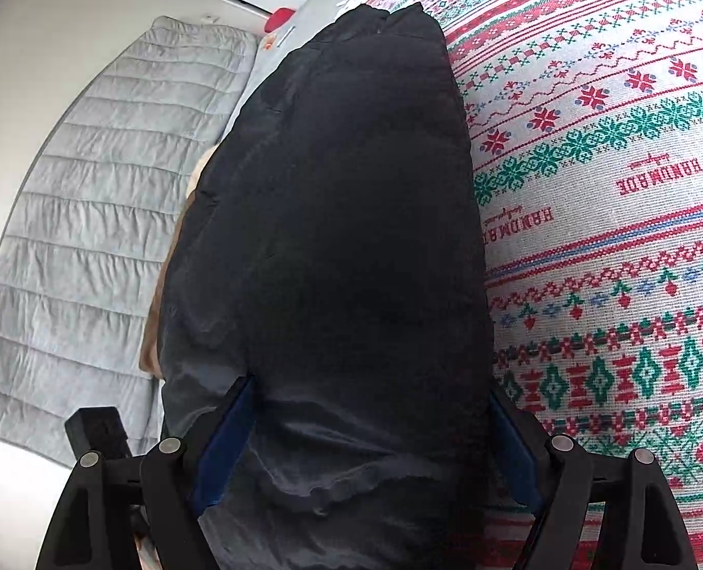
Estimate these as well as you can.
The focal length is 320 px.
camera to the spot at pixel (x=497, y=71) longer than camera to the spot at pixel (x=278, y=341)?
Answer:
Yes.
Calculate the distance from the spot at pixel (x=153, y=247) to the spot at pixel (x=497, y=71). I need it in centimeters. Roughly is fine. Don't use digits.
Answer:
Eighty-four centimetres.
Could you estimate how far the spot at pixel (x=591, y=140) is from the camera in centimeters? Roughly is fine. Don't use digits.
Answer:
Nine centimetres.
